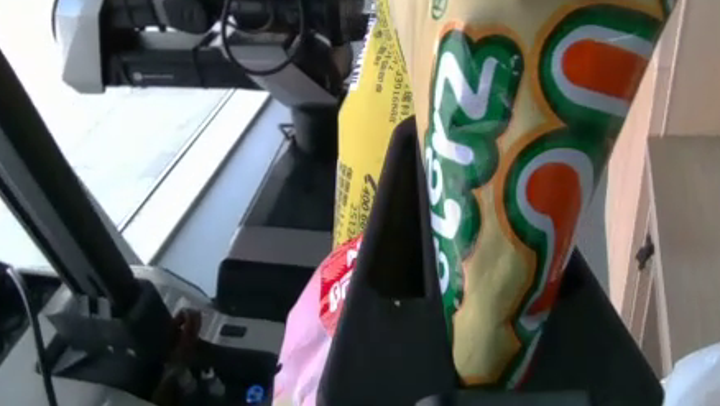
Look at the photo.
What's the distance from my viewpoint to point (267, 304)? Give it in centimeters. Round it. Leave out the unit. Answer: 61
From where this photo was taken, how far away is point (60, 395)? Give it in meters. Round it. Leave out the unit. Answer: 0.49
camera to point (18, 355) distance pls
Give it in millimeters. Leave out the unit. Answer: 523
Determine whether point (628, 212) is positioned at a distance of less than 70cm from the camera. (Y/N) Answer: N.
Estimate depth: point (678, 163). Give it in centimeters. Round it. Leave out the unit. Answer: 69
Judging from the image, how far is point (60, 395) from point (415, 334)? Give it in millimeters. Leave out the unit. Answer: 514
